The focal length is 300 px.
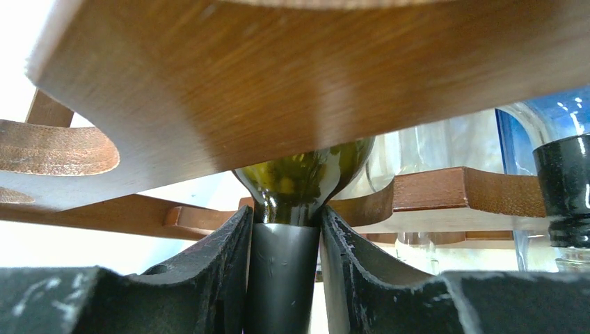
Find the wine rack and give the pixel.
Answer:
[278, 91]

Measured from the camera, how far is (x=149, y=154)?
6.5 cm

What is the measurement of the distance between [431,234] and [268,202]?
16.5 centimetres

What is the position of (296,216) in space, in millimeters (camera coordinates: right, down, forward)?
(0, 18, 113)

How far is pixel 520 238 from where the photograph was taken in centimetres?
14.6

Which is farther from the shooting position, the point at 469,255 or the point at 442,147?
the point at 442,147

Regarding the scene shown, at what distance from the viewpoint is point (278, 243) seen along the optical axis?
11.0cm

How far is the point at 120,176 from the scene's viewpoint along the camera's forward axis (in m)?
0.082

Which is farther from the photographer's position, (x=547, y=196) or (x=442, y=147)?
(x=442, y=147)

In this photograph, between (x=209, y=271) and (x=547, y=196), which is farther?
(x=547, y=196)

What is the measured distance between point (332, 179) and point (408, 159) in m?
0.161

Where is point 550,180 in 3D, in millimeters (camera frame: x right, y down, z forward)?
(77, 3, 90)

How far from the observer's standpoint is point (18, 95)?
32.8 cm

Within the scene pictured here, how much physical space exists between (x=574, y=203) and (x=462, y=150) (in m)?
0.174

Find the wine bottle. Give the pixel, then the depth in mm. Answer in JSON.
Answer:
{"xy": [300, 176], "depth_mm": 106}

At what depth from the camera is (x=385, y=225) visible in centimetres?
14.3

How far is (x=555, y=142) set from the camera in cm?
8.9

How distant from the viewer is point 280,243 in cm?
11.0

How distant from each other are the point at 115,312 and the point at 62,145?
7.5cm
